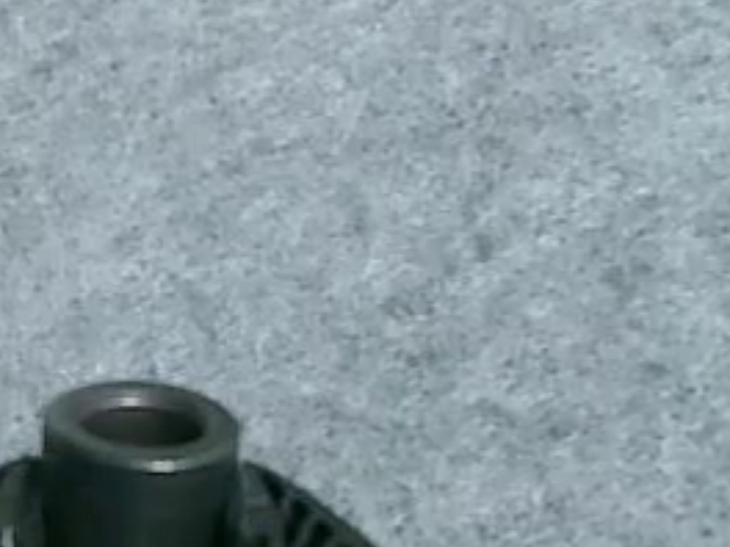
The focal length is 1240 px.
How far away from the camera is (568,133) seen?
253 mm

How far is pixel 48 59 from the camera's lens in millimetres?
279

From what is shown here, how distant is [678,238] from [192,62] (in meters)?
0.110

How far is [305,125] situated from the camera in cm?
25.9

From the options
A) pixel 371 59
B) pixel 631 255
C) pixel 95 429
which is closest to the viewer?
pixel 95 429

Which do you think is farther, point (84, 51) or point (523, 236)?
point (84, 51)

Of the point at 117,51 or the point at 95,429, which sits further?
the point at 117,51

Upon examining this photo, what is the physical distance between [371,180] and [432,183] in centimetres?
1.2

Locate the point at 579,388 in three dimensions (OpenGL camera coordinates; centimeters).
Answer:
(3.6, -1.9, -21.7)

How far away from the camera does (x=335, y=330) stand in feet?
0.745

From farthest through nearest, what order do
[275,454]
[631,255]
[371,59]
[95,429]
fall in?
[371,59] → [631,255] → [275,454] → [95,429]

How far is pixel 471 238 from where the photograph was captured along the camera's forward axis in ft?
0.782

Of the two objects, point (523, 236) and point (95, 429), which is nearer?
point (95, 429)

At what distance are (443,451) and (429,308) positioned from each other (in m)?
0.030

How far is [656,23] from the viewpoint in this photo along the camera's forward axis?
27.1 centimetres

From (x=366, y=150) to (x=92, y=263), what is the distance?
0.060 metres

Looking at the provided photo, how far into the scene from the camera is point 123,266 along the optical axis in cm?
23.9

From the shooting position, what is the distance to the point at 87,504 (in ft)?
0.382

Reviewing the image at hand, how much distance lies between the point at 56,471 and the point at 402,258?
12.6 cm

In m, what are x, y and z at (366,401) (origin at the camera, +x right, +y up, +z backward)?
(0.000, -0.022, -0.217)

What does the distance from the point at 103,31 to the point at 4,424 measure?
10.6 cm

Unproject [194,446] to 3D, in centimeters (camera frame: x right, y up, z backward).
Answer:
(-1.6, -1.7, -12.0)

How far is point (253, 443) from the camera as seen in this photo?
0.699 ft
